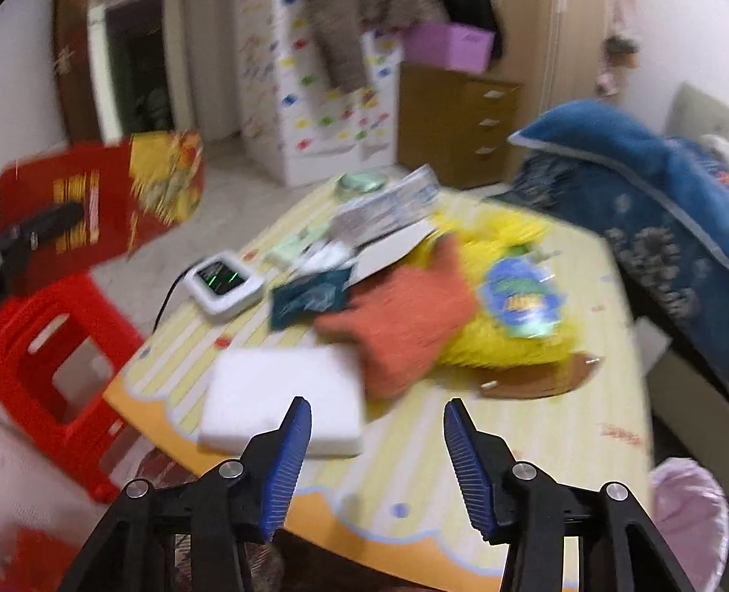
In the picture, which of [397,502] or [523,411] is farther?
[523,411]

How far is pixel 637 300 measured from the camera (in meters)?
0.467

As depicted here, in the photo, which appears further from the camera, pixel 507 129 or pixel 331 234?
pixel 507 129

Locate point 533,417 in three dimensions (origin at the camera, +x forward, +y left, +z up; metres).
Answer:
(0.205, -0.122, -0.086)

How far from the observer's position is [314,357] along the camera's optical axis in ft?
0.692

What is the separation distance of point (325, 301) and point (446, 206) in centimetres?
27.1

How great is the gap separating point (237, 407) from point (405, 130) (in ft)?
5.454

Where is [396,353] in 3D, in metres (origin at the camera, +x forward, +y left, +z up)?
(0.182, -0.018, -0.032)

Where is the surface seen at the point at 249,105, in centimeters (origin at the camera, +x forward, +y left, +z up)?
(160.7, 66.9, 111.8)

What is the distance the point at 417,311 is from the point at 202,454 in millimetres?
171

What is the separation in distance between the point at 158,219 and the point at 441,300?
0.701ft

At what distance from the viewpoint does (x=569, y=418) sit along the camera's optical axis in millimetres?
201

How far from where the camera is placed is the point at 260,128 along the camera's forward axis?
1565 mm

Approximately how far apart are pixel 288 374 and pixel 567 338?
19.3 cm

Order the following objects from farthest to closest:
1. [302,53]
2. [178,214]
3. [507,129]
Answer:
[507,129], [302,53], [178,214]

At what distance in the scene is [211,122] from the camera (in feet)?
8.103

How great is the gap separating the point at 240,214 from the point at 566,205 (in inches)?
49.96

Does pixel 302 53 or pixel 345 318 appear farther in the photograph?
pixel 302 53

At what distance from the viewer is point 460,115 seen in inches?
47.70

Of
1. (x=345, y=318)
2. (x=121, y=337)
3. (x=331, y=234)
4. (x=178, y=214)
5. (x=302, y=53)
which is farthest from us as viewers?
(x=302, y=53)

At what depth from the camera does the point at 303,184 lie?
5.058ft

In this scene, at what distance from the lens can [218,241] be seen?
120.9 centimetres

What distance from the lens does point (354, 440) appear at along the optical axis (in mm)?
177
